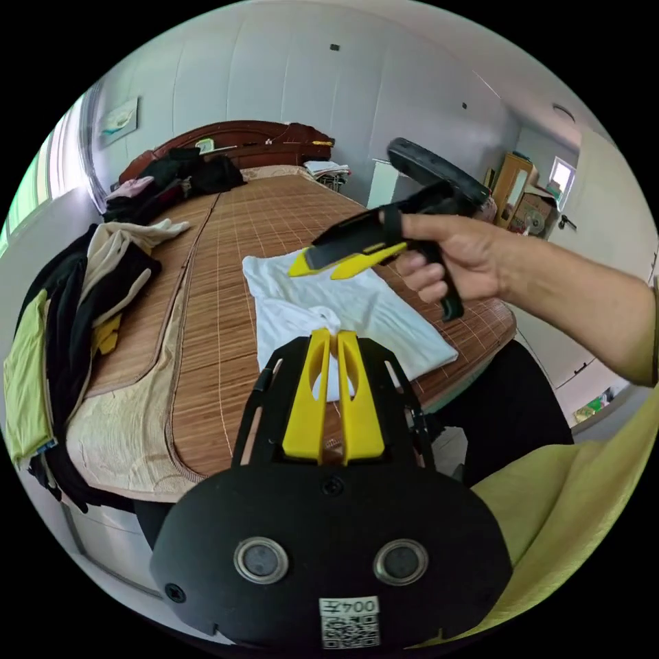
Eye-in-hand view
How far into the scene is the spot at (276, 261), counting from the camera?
about 39.6 centimeters
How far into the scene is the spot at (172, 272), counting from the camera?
about 38.4 centimeters
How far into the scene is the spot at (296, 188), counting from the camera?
about 98.7 centimeters
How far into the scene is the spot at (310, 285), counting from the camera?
about 35.6 centimeters
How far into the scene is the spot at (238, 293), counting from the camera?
about 35.2 centimeters
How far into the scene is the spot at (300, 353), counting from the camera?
about 10.1 centimeters
